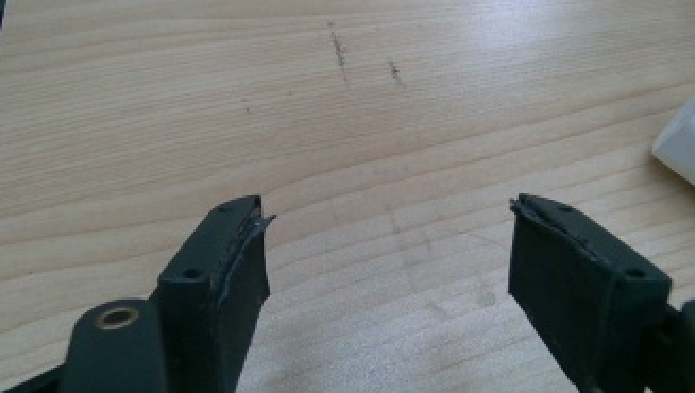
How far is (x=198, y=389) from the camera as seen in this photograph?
7.2 centimetres

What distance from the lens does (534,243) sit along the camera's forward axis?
0.091 meters

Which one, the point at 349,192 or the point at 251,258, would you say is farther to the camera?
the point at 349,192

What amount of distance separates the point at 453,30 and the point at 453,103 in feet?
0.145

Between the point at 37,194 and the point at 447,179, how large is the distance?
0.493ft

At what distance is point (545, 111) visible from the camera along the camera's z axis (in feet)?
0.603

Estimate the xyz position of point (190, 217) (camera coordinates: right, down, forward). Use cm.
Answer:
(-5.5, 0.7, 16.1)

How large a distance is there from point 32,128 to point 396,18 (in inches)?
6.41

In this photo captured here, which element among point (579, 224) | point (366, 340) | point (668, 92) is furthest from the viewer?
point (668, 92)

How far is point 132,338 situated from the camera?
0.203ft

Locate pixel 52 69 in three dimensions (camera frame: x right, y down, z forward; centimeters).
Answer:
(-13.1, -5.7, 20.2)

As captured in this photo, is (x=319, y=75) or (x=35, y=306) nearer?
(x=35, y=306)

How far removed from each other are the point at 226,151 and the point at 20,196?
0.077 m

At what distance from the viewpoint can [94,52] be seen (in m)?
0.207

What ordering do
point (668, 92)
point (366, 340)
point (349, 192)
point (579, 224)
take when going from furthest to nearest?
point (668, 92)
point (349, 192)
point (366, 340)
point (579, 224)

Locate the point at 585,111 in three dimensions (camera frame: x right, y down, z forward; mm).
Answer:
(94, -34, 184)

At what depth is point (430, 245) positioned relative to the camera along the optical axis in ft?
0.503

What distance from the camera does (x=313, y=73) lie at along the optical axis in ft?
0.646

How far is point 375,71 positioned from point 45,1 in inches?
6.71

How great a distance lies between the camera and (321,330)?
139 mm

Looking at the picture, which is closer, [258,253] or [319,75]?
[258,253]

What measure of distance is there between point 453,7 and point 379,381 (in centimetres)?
17.2

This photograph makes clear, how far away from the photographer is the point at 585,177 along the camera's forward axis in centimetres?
16.7
